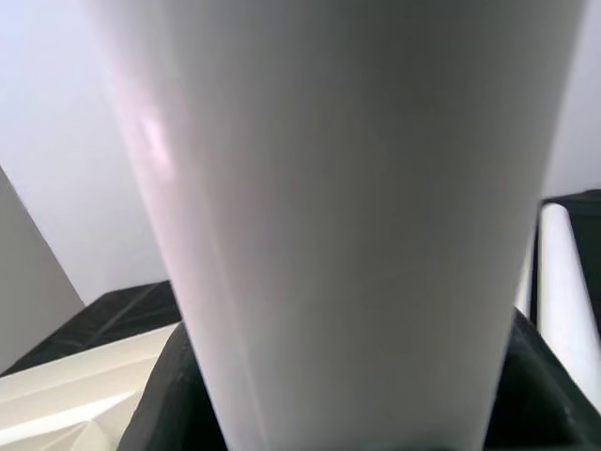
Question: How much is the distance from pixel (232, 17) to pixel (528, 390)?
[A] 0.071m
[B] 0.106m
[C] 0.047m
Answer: [A]

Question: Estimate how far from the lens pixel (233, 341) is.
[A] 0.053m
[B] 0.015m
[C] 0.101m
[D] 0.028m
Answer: [A]

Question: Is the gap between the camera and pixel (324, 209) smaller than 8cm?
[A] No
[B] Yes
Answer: [B]

